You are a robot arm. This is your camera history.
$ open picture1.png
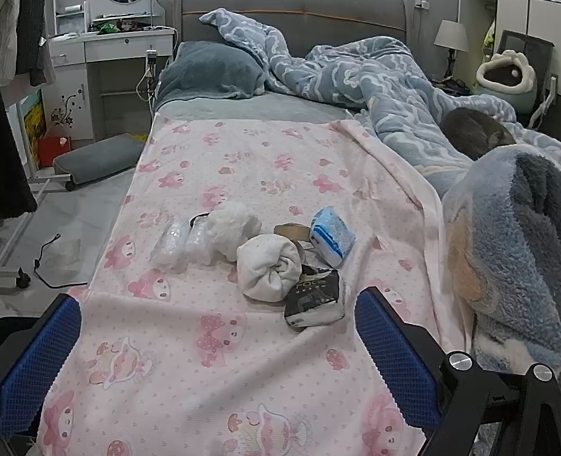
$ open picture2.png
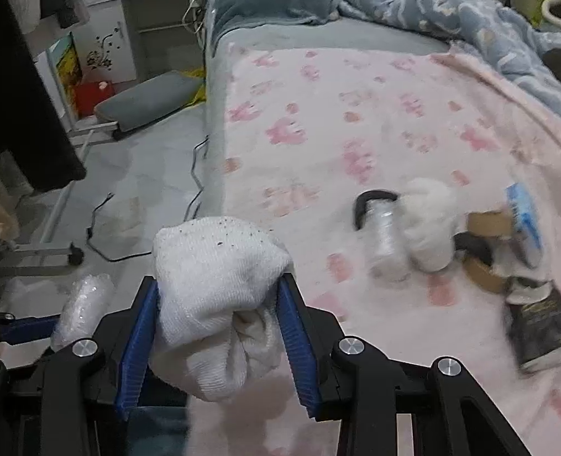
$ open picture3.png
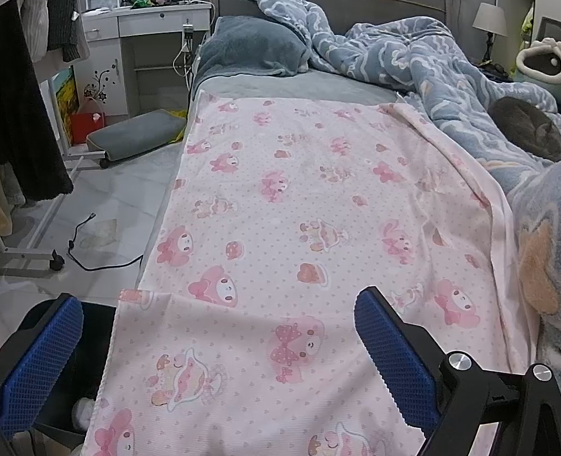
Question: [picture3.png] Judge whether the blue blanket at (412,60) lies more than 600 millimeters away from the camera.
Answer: yep

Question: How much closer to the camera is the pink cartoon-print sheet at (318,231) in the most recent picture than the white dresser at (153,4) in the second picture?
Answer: 961 millimeters

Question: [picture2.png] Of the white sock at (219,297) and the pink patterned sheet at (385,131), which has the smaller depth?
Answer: the white sock

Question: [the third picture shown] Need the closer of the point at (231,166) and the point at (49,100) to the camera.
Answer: the point at (231,166)

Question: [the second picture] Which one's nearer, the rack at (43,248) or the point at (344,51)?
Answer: the point at (344,51)

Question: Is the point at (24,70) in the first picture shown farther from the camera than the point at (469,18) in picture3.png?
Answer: nope

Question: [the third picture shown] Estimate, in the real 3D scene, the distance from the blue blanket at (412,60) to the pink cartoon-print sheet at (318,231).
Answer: 697 millimeters

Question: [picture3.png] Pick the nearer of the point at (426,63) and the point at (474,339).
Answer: the point at (474,339)

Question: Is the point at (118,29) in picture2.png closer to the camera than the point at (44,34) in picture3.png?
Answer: nope

